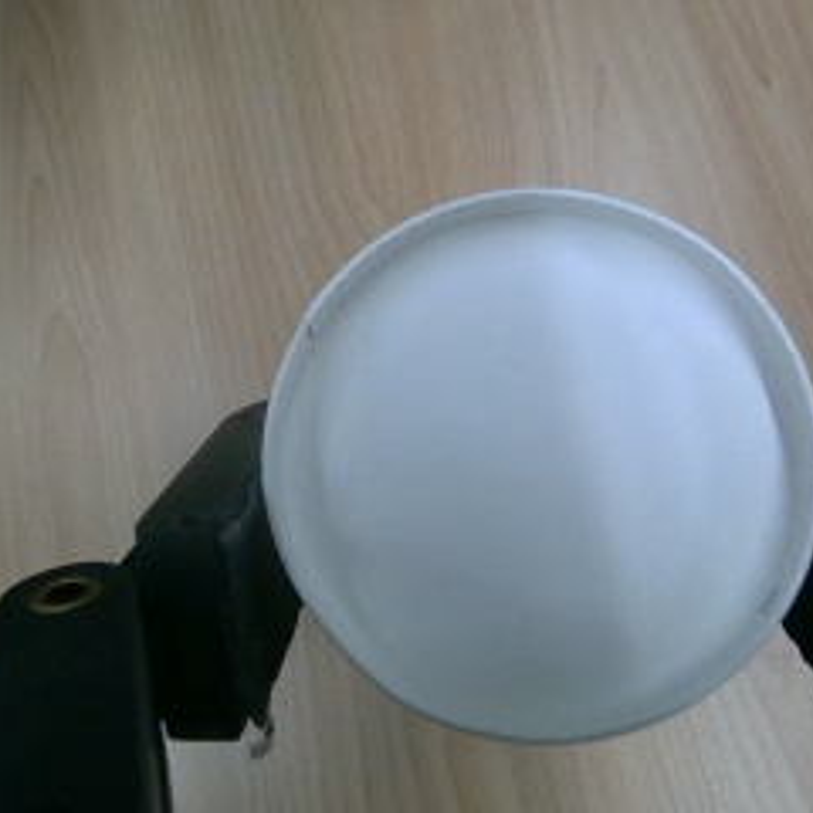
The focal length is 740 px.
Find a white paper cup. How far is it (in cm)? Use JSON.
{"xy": [543, 448], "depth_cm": 7.9}
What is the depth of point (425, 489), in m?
0.079
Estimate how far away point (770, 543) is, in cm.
7.6
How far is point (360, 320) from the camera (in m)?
0.082
